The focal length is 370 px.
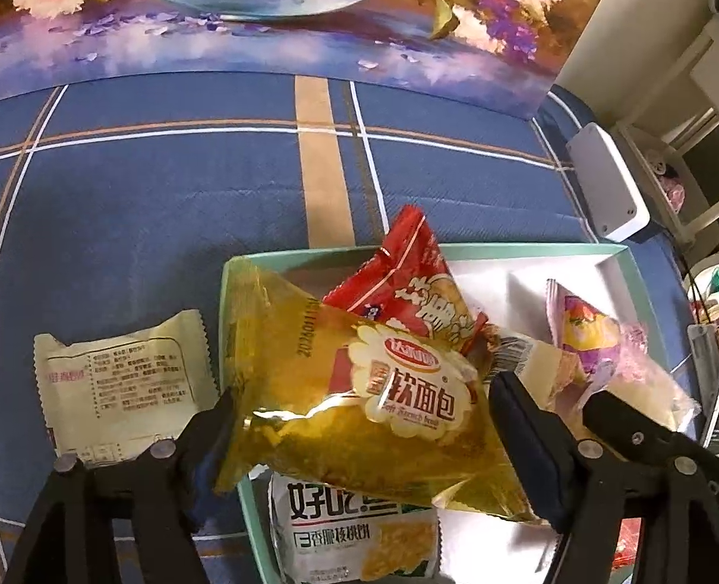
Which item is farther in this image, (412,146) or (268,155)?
(412,146)

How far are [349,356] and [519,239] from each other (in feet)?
0.65

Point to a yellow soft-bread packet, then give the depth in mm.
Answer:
(375, 400), 91 mm

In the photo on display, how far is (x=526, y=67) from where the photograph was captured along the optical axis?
0.861ft

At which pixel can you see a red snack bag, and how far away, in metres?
(416, 281), 0.143 metres

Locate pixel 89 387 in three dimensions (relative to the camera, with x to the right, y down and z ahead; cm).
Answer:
(-11.1, 4.0, 11.6)

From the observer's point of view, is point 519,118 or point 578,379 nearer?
point 578,379

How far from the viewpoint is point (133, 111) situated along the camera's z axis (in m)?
0.19

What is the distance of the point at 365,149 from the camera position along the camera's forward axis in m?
0.23

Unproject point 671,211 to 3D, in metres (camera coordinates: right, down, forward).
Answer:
(0.446, -0.111, 0.369)

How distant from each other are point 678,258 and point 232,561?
1.653 feet

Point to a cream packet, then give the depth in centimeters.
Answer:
(125, 382), 12.4 centimeters

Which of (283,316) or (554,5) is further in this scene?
(554,5)

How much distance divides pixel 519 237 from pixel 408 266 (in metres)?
0.14

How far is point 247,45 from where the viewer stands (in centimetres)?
21.2

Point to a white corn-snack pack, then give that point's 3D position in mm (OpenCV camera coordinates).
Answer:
[350, 532], at (-4, 91, 116)

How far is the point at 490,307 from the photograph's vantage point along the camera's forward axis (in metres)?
0.21

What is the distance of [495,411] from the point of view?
99mm

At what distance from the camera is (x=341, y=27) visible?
216mm

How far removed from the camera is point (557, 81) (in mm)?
394

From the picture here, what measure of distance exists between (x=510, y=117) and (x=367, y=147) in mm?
181
